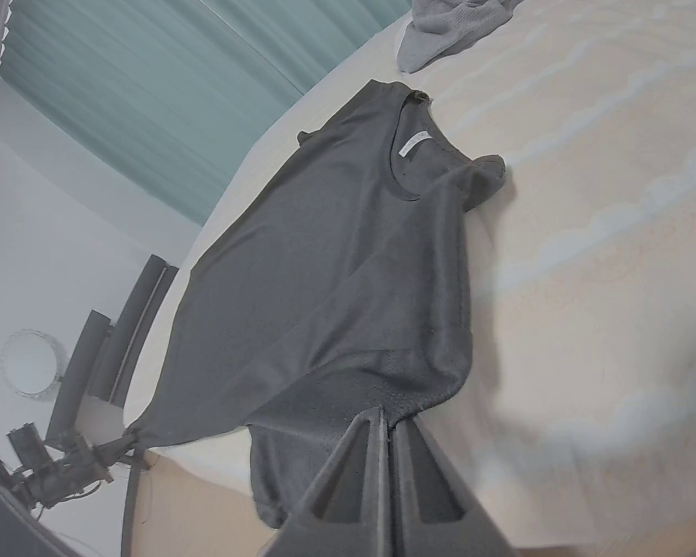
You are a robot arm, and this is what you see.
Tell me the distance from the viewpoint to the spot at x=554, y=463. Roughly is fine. 7 centimeters
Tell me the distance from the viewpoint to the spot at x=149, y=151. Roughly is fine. 189 centimeters
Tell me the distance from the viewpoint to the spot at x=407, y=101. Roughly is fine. 27 centimeters
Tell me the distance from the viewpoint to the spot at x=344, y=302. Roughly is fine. 18 centimeters
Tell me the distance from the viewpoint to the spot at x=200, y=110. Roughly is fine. 163 centimeters
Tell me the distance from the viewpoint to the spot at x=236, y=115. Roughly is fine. 165 centimeters
